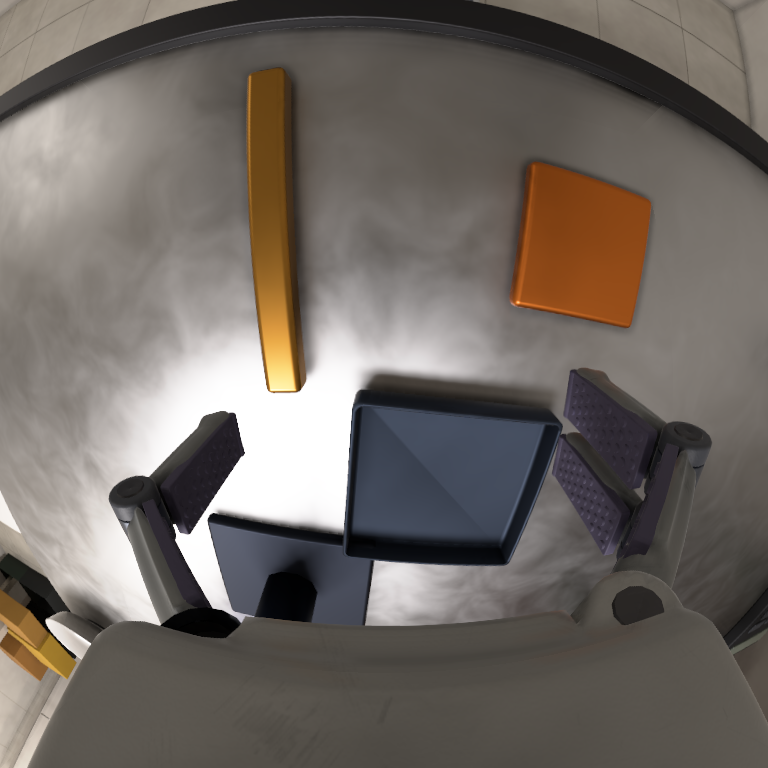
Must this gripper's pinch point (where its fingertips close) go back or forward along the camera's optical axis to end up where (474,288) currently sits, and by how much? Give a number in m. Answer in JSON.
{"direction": "forward", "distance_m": 0.072}

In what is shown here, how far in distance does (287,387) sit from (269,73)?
180mm

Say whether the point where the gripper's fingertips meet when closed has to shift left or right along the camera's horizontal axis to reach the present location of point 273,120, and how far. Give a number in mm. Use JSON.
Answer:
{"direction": "left", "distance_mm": 64}

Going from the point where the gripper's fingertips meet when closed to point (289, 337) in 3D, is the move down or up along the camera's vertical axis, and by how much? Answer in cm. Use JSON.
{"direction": "up", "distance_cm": 4.2}

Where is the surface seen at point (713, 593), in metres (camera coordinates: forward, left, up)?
(0.334, -0.505, -0.321)

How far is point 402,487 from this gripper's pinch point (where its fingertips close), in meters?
0.132

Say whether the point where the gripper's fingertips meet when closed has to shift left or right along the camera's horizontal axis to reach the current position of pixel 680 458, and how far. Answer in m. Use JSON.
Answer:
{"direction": "right", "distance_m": 0.061}

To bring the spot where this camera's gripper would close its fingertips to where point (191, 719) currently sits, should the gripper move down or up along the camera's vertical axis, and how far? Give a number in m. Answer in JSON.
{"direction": "down", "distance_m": 0.016}

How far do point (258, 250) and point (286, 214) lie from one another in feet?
0.079

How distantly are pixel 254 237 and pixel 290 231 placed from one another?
0.020m

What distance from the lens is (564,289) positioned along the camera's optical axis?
18.6 cm

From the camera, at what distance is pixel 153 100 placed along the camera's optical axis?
15.6 cm

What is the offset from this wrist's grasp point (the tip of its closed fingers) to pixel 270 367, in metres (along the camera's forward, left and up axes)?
(0.072, 0.070, 0.026)

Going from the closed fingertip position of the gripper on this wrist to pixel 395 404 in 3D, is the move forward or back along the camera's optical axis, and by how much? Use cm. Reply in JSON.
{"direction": "forward", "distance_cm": 7.8}

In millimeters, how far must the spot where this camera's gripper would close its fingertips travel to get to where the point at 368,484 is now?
132

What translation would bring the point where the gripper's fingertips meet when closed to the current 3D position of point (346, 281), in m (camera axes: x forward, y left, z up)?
(0.073, 0.027, 0.075)

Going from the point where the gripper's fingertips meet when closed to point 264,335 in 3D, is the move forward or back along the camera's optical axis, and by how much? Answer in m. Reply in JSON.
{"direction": "forward", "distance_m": 0.065}

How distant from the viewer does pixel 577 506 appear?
111mm

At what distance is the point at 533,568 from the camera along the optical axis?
286 mm

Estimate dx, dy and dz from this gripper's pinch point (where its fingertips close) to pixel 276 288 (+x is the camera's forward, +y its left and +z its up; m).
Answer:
(0.056, 0.063, 0.067)
